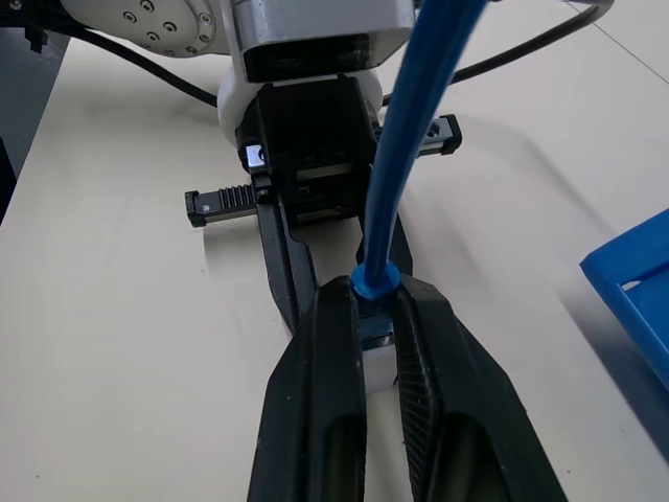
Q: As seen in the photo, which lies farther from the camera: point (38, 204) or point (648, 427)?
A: Point (38, 204).
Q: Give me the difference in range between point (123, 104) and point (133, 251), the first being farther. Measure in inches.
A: Approximately 2.2 in.
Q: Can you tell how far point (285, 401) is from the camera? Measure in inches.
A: Approximately 2.5 in.
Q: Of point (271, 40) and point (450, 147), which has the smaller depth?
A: Point (271, 40).
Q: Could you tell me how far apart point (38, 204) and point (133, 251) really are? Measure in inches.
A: Approximately 2.2 in.
